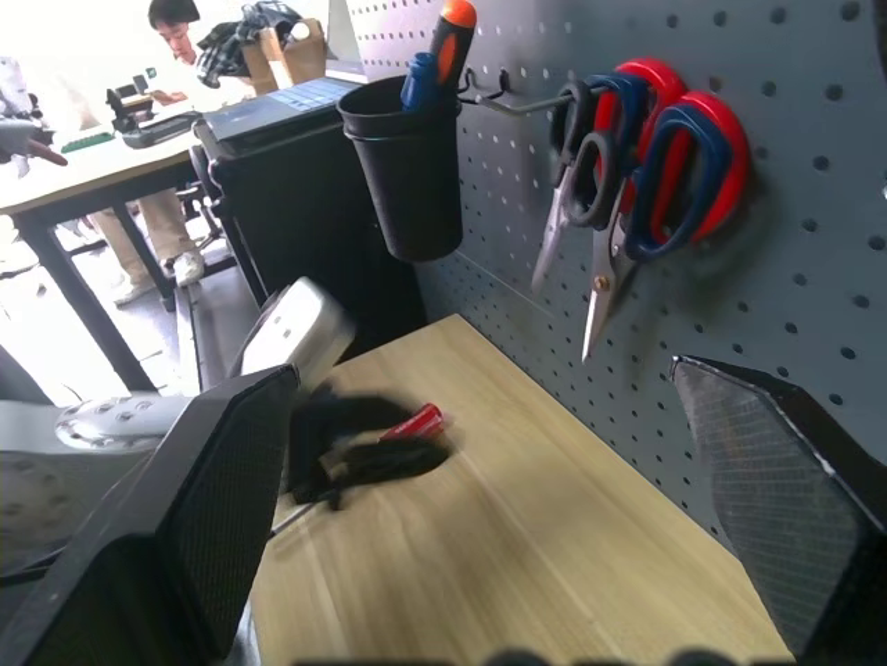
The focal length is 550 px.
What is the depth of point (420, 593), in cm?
36.0
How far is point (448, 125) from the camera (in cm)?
35.5
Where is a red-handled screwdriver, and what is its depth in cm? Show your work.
Pixel: (453, 33)
Endpoints: (432, 39), (468, 50)
Span in the image = sqrt((468 - 432)^2 + (50 - 39)^2) = 38 px
Physical span ≈ 2.2 cm
Distance = focal length * physical span / span in the image = 550 * 2.2 / 38 = 31.8 cm
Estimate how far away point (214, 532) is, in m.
0.071
